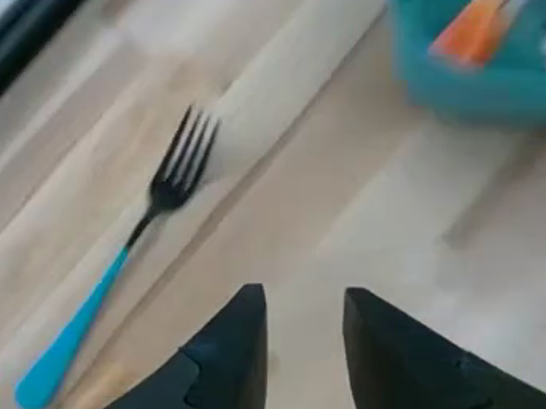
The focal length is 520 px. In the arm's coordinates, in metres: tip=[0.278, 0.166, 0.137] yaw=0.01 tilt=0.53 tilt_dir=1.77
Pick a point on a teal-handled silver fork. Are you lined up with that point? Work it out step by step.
Teal-handled silver fork: pixel (123, 263)
Where the gripper would land: (314, 308)
Gap right in the image ≈ -0.097 m
Gap up in the image ≈ 0.023 m
Image right, in the arm's axes = (cos(yaw), sin(yaw)) = (cos(0.01), sin(0.01)) = (1.000, 0.010)
Image up, in the arm's axes = (-sin(yaw), cos(yaw)) = (-0.010, 1.000)
Move = gap right × image right + gap up × image up = -0.097 × (1.000, 0.010) + 0.023 × (-0.010, 1.000) = (-0.097, 0.022) m
New position = tip + move = (0.278, 0.166) + (-0.097, 0.022) = (0.181, 0.188) m
Length of the move = √((-0.097)² + 0.022²) = 0.099 m
Lined up (within 0.02 m)? 0.099 ≥ 0.02, so no
